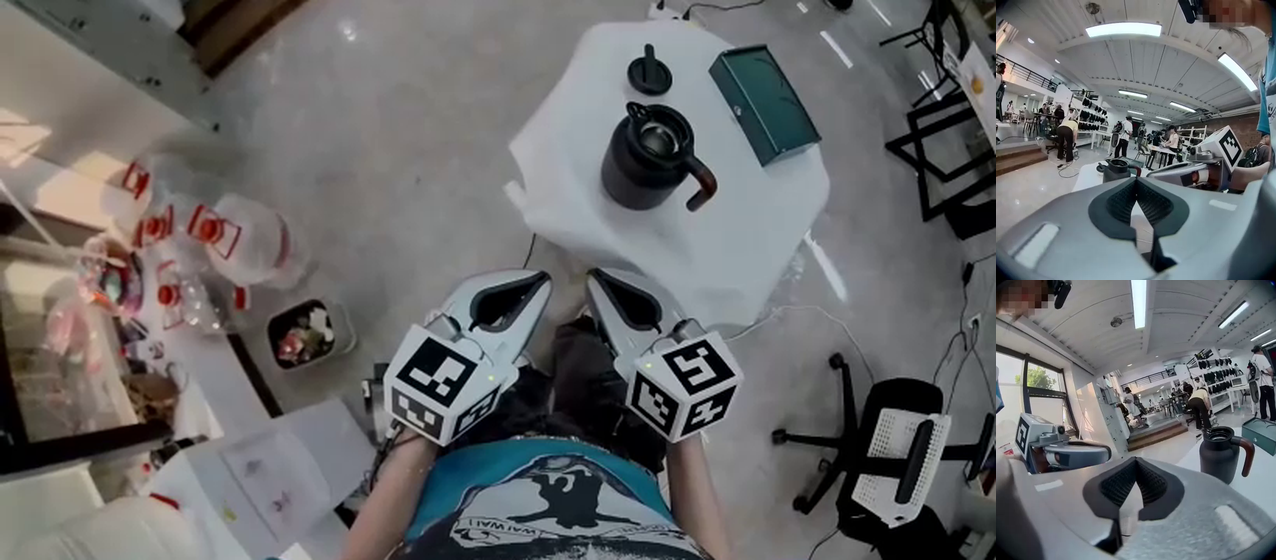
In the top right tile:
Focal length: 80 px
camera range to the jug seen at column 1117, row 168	13.2 inches.
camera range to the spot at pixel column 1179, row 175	4.9 inches.
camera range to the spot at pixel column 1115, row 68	77.1 inches.
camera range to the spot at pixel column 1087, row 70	80.4 inches.
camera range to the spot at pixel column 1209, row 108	105.0 inches.
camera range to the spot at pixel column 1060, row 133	56.3 inches.
